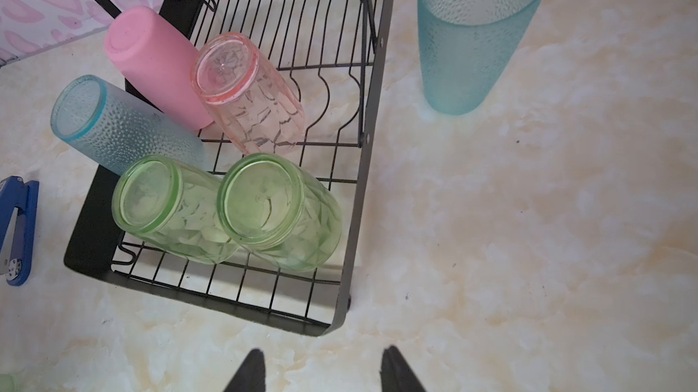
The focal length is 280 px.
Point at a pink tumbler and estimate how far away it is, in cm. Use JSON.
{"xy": [151, 66], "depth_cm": 26.2}
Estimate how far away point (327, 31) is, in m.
0.351
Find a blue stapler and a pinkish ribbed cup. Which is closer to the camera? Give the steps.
Blue stapler: at (2, 231), depth ≈ 38.7 cm
Pinkish ribbed cup: at (252, 97), depth ≈ 23.1 cm
Comparison: 23.1 < 38.7
Answer: pinkish ribbed cup
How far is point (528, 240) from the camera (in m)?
0.234
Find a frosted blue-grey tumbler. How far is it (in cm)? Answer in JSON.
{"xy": [117, 126], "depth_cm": 23.6}
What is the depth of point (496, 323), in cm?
22.5
